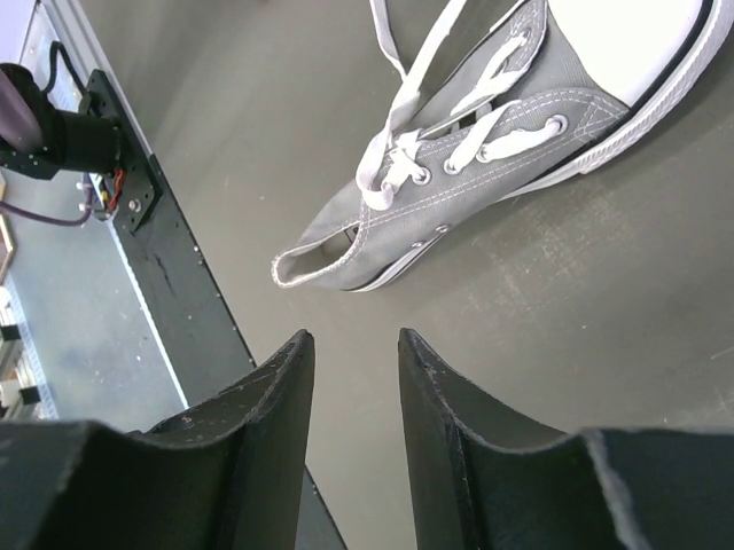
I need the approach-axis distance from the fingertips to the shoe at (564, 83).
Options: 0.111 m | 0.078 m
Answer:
0.111 m
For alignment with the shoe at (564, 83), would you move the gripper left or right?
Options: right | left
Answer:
right
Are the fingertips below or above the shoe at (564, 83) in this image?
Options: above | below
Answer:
below
